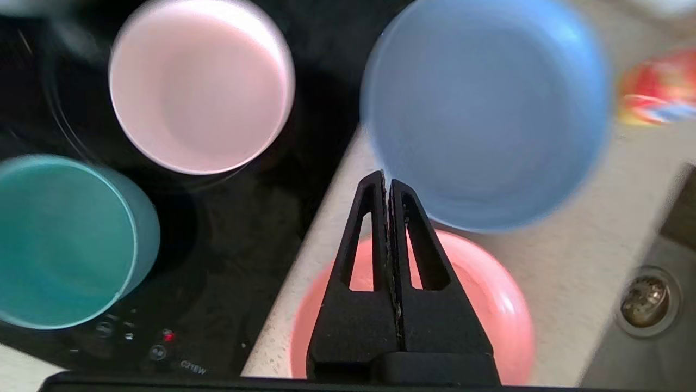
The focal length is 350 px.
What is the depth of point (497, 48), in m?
0.31
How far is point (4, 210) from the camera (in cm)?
25.4
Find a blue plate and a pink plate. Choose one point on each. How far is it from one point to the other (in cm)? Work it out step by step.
Blue plate: pixel (483, 108), depth: about 31.3 cm
Pink plate: pixel (501, 316), depth: about 31.5 cm
Offset across the image: about 18.6 cm
Depth offset = 31.5 - 31.3 = 0.2 cm
Straight-line distance = sqrt(offset across the image^2 + depth offset^2) = sqrt(18.6^2 + 0.2^2) = 18.6 cm
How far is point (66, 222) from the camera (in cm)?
27.8
